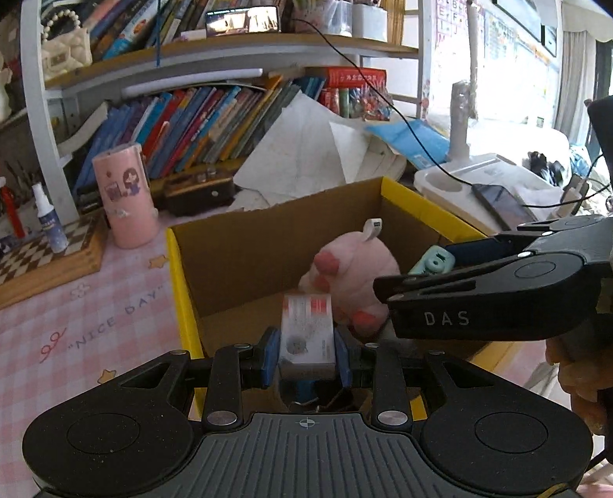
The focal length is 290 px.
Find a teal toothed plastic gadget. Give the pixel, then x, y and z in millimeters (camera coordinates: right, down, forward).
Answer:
(432, 261), at (83, 8, 181)

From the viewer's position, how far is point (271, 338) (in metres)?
0.12

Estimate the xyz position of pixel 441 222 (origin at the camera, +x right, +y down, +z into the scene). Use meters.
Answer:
(0.124, -0.025, 0.248)

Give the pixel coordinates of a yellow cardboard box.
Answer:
(178, 275)

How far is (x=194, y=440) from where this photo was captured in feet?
0.17

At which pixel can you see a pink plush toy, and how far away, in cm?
(354, 275), 22.7 cm

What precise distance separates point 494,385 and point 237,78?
0.66 m

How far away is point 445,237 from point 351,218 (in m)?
0.11

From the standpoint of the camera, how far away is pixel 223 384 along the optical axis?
0.07 m

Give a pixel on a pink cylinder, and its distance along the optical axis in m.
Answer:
(126,197), 0.375 m

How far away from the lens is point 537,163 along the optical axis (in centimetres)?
123.7

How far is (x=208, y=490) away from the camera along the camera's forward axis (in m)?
0.04

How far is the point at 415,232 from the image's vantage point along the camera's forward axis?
0.28 m

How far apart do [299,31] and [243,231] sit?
0.53m

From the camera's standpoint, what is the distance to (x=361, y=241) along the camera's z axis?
0.772 feet

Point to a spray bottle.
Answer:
(50, 224)

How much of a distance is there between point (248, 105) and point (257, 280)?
0.47 meters

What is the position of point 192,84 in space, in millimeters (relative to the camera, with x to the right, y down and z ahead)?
(-237, -346, 505)

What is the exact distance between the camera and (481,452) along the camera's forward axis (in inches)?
1.61

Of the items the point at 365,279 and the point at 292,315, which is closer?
the point at 292,315

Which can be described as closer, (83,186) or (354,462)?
(354,462)

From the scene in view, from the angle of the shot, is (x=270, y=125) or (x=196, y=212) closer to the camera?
(x=196, y=212)
